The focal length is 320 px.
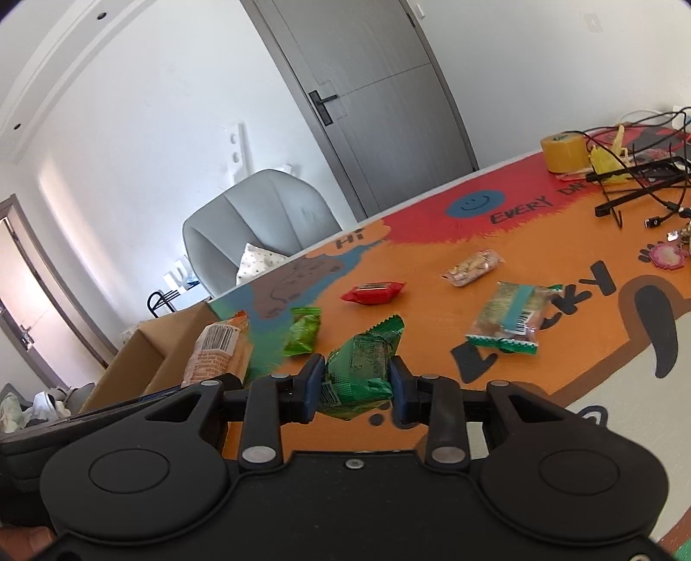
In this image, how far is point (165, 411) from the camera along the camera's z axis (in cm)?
7.2

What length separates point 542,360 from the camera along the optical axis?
0.207 meters

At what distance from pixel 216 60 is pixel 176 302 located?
1.776 meters

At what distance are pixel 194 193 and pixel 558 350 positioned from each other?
7.101ft

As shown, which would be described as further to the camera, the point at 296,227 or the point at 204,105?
the point at 204,105

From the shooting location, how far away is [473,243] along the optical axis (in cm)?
37.6

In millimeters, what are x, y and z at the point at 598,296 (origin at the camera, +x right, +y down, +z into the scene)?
(209, 10, 219)

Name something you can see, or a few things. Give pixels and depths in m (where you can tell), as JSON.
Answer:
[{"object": "small green pack", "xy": [304, 334], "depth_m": 0.336}, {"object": "green-edged bar", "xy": [512, 319], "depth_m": 0.226}, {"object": "crinkled green packet", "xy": [360, 366], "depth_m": 0.131}, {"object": "clear nut pack", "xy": [473, 267]}, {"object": "counter", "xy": [432, 310], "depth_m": 0.312}]

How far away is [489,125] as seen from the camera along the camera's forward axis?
56.38 inches

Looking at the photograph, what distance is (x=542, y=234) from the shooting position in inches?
12.73

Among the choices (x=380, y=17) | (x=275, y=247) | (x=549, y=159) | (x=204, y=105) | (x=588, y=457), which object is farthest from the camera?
(x=204, y=105)

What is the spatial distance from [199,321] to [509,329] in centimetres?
28.9

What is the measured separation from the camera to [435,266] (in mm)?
374

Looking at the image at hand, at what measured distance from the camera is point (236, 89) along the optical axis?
1.583 metres

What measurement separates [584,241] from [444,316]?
7.06 inches

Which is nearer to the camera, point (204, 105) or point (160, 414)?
point (160, 414)

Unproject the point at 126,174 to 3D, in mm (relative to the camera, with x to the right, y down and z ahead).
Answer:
(-1598, -771, 1745)

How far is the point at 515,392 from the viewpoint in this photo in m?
0.082
